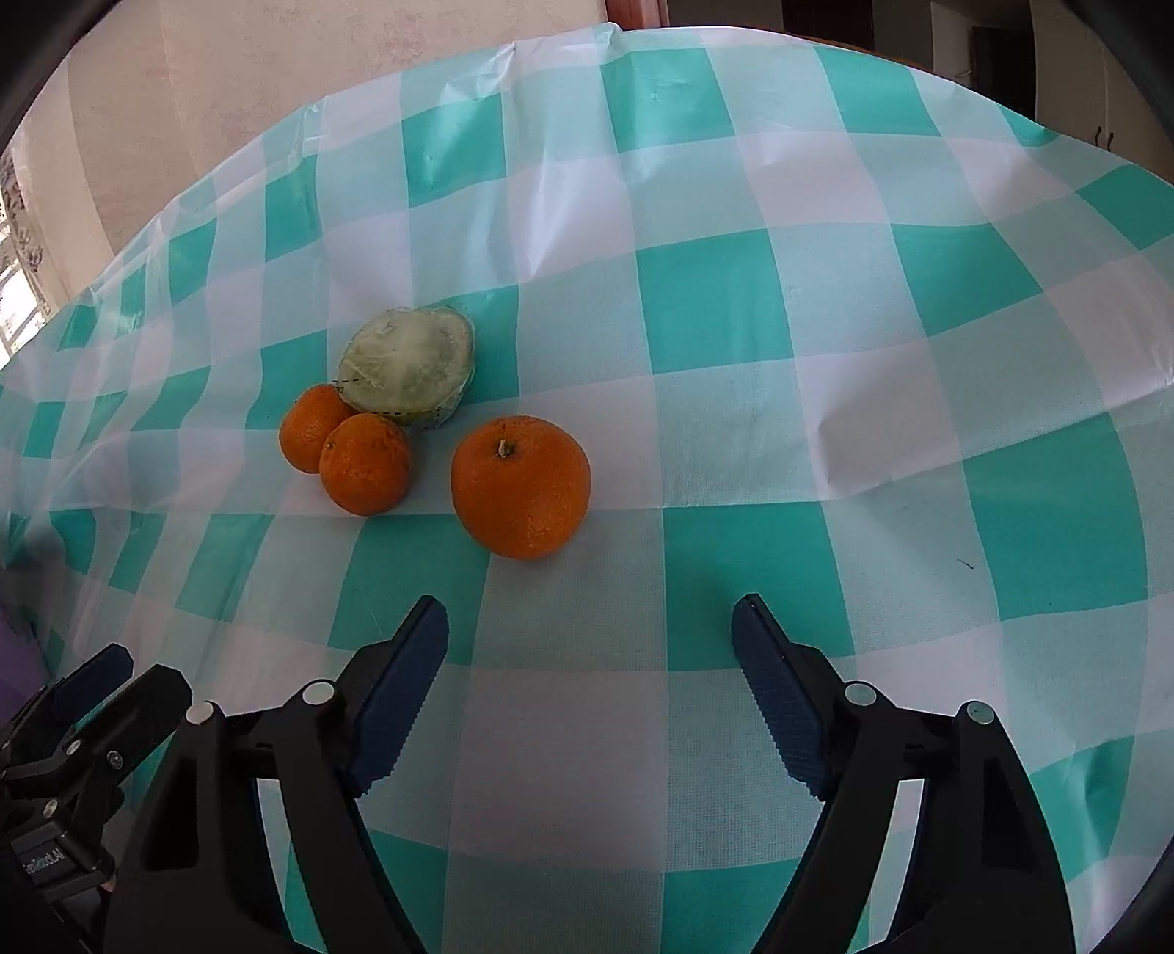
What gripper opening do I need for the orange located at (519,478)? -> 4.2 cm.
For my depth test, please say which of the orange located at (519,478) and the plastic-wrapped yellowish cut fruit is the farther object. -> The plastic-wrapped yellowish cut fruit.
